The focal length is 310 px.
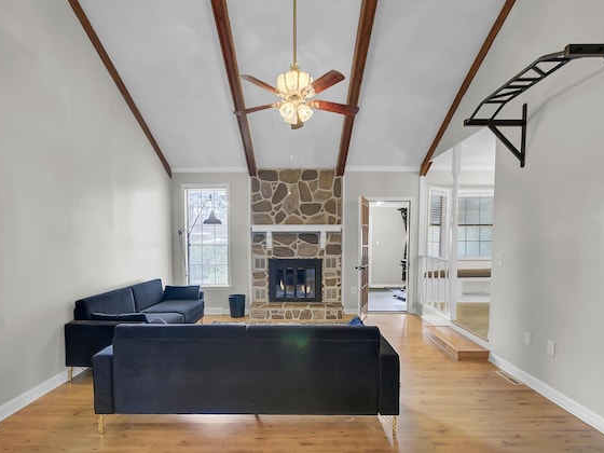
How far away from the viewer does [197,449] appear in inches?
89.7

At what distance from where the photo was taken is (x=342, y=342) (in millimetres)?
2431

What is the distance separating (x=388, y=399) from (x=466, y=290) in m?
4.90

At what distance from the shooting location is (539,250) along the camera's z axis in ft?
10.2

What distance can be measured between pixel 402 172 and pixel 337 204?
1.38 m

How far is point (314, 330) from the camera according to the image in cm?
243

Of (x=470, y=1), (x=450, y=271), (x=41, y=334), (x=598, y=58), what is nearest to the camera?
(x=598, y=58)

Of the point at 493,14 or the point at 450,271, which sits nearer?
the point at 493,14

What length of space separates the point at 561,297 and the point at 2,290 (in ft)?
16.1

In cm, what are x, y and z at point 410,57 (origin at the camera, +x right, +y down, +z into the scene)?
(141, -221, 408)

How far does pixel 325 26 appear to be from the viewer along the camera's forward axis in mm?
3768

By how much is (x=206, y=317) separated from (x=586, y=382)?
5.19 m

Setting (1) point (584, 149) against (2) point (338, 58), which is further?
(2) point (338, 58)

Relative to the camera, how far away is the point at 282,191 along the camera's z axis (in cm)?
600

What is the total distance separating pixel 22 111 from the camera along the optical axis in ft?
9.31

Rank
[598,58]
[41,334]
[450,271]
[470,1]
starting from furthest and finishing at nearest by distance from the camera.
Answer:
[450,271] > [470,1] > [41,334] > [598,58]

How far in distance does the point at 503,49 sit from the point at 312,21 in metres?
2.24

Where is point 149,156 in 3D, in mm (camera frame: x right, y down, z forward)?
(-2556, -1165, 5163)

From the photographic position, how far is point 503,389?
314 cm

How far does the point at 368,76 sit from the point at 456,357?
12.5 feet

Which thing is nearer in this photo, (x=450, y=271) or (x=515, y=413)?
(x=515, y=413)

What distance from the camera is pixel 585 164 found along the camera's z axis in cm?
263

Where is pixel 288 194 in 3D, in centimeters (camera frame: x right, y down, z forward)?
(-26, -62, 601)
